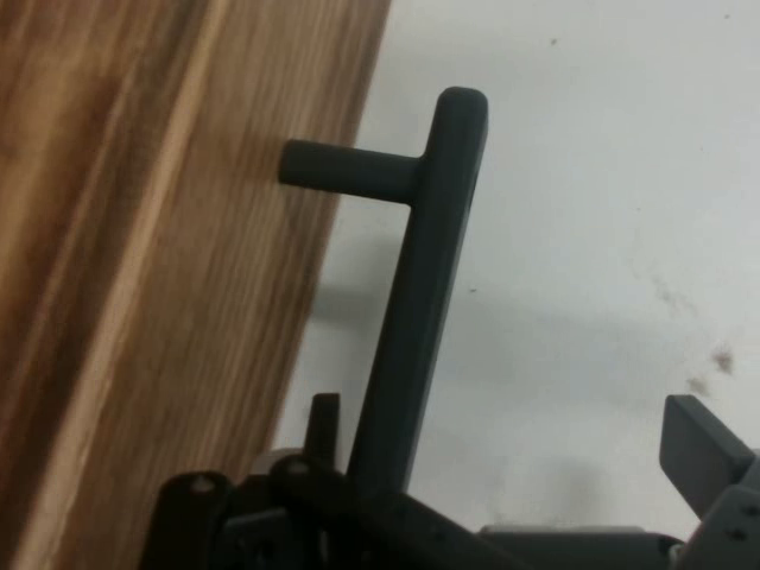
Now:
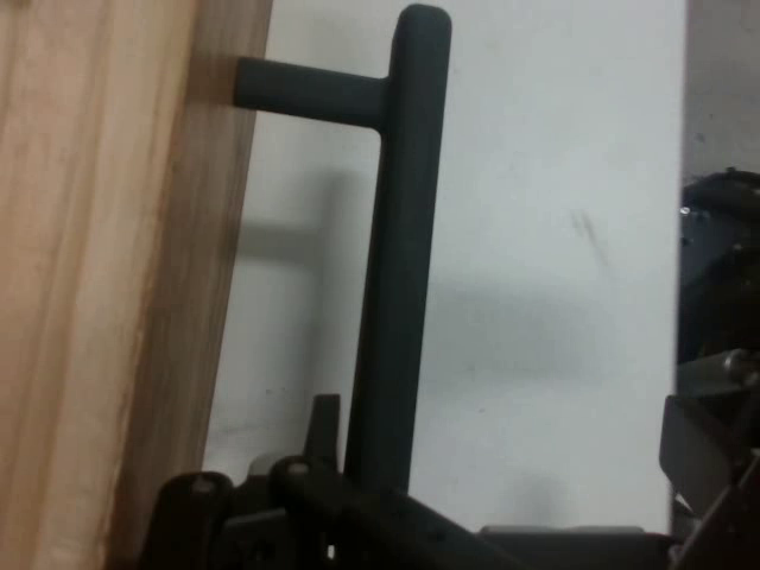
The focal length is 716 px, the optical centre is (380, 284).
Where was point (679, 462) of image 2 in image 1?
on the gripper
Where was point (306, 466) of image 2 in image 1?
on the gripper
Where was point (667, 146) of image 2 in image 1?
out of view
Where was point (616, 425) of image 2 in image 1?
out of view
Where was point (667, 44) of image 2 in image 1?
out of view
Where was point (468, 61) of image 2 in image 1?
out of view
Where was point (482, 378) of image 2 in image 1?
out of view
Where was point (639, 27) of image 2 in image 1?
out of view
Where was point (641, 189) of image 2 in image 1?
out of view
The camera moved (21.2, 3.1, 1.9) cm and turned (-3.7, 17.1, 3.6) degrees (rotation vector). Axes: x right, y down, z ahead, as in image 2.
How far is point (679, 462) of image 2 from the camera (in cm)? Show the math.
Same point in image 1: it moves with the camera, so can't triangulate
Estimated depth ≈ 16.4 cm
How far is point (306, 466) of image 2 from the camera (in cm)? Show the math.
Same point in image 1: it moves with the camera, so can't triangulate
Estimated depth ≈ 12.9 cm
